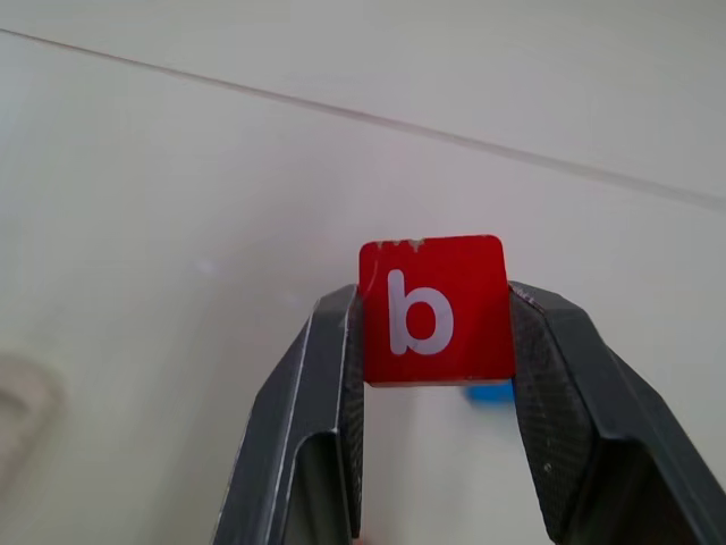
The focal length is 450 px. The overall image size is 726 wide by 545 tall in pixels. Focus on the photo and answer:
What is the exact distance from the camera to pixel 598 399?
6.0cm

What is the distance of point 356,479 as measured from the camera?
0.224 ft

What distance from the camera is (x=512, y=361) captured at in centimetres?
9.0

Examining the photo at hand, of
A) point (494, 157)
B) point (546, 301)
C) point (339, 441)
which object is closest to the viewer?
point (339, 441)

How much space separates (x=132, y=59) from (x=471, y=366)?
237mm

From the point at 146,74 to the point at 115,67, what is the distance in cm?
1.7

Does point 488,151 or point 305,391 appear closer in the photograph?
point 305,391

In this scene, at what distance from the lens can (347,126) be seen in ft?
0.732

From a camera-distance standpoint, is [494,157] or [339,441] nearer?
[339,441]

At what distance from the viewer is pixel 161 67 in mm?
230

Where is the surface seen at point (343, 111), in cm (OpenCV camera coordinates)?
(-0.7, -8.2, 22.8)

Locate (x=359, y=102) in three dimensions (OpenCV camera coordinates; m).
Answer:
(0.001, -0.088, 0.232)

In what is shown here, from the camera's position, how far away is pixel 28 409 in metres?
0.144

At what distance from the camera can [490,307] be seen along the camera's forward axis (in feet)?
0.310

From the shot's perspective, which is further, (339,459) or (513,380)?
(513,380)

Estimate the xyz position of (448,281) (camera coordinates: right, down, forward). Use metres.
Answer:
(0.020, 0.002, 0.098)

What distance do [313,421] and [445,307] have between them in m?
0.045

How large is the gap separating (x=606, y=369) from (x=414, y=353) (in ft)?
0.127

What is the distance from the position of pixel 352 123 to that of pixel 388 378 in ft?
0.537

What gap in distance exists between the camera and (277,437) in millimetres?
60

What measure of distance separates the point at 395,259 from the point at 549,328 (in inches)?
1.54

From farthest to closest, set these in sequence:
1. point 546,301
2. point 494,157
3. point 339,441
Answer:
point 494,157, point 546,301, point 339,441

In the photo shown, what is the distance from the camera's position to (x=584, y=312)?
7.3 centimetres
